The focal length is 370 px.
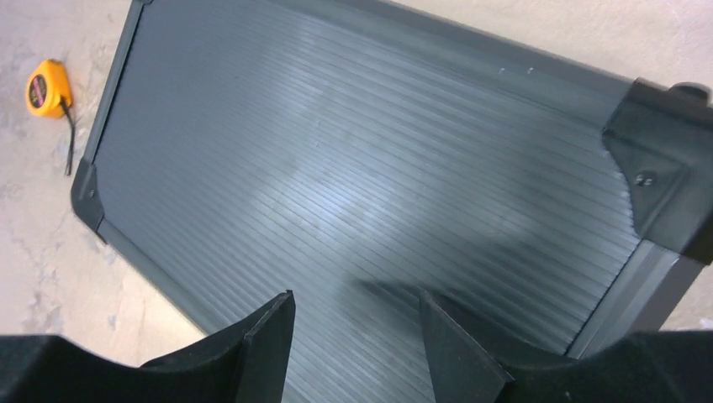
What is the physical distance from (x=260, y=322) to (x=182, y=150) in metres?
0.154

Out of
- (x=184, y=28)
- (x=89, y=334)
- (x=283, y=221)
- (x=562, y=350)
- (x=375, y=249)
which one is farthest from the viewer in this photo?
(x=89, y=334)

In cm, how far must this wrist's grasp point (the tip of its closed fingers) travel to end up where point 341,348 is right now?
3.9

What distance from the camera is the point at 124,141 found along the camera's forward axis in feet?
0.773

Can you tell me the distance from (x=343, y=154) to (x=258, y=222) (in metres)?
0.059

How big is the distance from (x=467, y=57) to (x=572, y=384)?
0.434 ft

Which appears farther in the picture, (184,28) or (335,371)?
(184,28)

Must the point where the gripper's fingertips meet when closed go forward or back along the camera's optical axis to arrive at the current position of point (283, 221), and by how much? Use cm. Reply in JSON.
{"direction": "forward", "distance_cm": 3.7}

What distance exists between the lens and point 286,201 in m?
0.183

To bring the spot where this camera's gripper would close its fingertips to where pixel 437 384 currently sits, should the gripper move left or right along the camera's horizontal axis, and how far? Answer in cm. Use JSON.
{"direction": "right", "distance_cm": 2.4}

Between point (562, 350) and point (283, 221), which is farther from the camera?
point (283, 221)

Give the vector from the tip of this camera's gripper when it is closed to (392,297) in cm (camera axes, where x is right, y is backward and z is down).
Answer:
(1.5, -1.3, 0.4)

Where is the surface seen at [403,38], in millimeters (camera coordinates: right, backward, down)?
(18, -158, -73)

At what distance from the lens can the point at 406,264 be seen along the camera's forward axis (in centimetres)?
15.6

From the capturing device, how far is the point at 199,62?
208 mm

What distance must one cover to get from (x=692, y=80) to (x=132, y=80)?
32.7 centimetres

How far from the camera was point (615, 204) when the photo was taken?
0.124 m

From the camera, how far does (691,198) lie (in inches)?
4.53

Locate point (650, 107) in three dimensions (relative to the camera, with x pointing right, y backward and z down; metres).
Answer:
(0.096, -0.121, -0.033)

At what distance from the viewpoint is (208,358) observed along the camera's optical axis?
2.76 inches

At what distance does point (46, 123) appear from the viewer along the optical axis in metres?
0.458

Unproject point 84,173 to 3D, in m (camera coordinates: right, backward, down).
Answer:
(-0.194, -0.252, -0.023)

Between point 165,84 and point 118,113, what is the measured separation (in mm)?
47

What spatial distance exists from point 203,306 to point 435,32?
0.186 m

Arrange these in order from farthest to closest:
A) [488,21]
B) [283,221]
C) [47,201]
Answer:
[47,201] > [488,21] > [283,221]

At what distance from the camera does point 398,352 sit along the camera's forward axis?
0.158 meters

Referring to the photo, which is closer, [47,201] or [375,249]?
[375,249]
